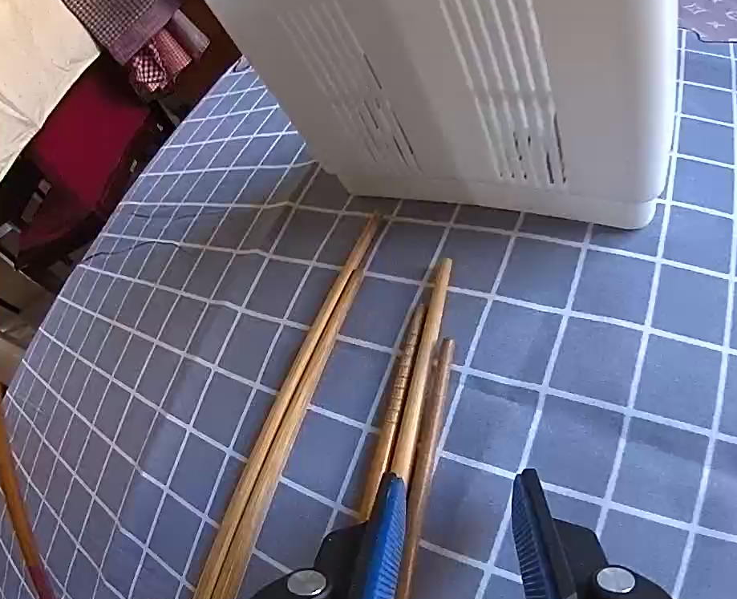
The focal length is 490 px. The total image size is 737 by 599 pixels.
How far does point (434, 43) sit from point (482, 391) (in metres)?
0.103

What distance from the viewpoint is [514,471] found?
130 mm

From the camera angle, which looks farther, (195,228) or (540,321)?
(195,228)

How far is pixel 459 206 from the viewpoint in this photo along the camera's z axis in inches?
7.49

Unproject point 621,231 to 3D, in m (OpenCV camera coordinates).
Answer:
(0.086, -0.026, 0.155)

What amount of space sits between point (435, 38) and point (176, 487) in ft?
0.598

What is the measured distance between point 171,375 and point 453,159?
0.152 metres

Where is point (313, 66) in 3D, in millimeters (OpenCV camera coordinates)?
(-20, -77, 149)

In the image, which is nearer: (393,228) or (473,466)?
(473,466)

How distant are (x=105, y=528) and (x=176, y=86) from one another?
1392 millimetres

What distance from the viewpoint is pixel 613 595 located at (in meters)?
0.062

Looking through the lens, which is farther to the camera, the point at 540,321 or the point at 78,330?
the point at 78,330

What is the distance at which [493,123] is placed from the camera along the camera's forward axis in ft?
0.457

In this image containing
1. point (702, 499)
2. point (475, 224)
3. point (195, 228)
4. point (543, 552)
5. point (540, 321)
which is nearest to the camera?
point (543, 552)

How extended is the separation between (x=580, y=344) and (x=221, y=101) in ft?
1.070

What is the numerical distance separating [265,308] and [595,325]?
0.130m

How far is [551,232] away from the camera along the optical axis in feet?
0.546

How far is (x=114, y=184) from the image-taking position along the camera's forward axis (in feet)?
3.949

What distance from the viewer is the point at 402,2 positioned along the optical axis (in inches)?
4.41

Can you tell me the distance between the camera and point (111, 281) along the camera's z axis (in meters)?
0.286

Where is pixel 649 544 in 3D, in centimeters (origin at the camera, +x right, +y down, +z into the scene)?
(7.2, 6.3, 10.2)

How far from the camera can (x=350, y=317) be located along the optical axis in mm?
184

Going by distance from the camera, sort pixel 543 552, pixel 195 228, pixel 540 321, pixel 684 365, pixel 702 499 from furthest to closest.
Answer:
pixel 195 228, pixel 540 321, pixel 684 365, pixel 702 499, pixel 543 552
